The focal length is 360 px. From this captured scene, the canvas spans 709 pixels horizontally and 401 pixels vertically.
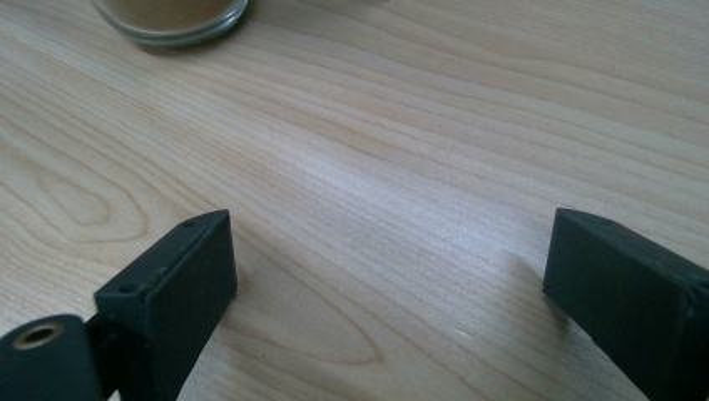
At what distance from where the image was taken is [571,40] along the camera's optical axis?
0.476 ft

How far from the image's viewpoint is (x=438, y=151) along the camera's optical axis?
120 mm

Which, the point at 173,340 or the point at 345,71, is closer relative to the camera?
the point at 173,340

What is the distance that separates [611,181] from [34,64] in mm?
214

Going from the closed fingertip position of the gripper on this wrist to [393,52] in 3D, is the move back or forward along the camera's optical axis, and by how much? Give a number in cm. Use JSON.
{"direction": "forward", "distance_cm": 3.0}

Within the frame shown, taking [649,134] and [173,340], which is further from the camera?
[649,134]

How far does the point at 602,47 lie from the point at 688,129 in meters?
0.04

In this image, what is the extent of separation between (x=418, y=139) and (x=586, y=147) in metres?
0.06

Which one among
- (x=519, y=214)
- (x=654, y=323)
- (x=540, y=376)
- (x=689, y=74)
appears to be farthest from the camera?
(x=689, y=74)

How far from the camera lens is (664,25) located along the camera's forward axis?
0.15 m

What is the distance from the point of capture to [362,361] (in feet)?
0.30

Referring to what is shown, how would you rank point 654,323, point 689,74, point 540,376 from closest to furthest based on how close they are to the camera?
point 654,323 → point 540,376 → point 689,74

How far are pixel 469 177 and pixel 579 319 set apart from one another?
0.05 m

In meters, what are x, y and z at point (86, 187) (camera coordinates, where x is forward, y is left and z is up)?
(0.115, 0.085, 0.004)

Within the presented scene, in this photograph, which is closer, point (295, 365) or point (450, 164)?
point (295, 365)

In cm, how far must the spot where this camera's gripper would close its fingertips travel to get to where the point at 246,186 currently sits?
4.4

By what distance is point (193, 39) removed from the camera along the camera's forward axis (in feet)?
0.44

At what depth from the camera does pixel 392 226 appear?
108 mm

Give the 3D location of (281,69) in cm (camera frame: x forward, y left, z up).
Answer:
(13.9, 2.8, 5.0)

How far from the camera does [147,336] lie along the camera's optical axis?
0.06 metres

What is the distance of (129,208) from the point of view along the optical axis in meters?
0.11

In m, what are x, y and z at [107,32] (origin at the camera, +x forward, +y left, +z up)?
(0.150, 0.102, 0.070)

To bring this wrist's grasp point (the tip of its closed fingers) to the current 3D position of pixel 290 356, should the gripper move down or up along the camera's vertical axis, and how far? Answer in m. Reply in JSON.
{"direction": "down", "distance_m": 0.033}

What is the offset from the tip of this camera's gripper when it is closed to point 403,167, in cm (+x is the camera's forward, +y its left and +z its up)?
(0.5, -0.7, 1.7)

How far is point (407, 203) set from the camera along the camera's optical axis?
111 millimetres

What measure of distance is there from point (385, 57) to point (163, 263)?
11.3 cm

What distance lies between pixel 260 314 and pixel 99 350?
46 mm
